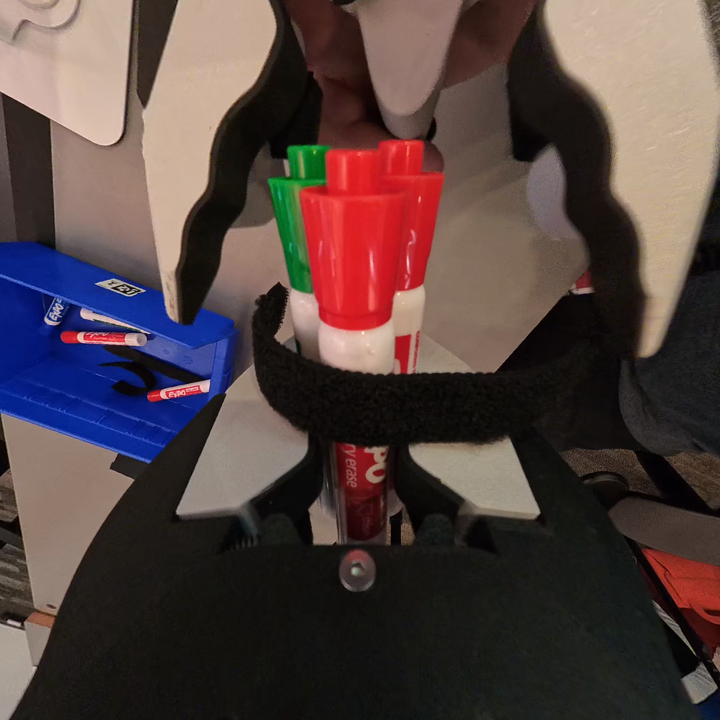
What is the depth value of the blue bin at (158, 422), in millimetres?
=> I'd estimate 451 millimetres.
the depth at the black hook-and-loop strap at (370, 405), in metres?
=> The black hook-and-loop strap at (370, 405) sits about 0.067 metres away.
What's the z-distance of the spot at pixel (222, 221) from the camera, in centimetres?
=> It's roughly 9.0 centimetres from the lens.
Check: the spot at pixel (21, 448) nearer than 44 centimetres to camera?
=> No
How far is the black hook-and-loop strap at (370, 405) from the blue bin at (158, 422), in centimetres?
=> Roughly 49.7 centimetres in a straight line.
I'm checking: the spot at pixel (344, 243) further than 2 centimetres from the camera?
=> Yes
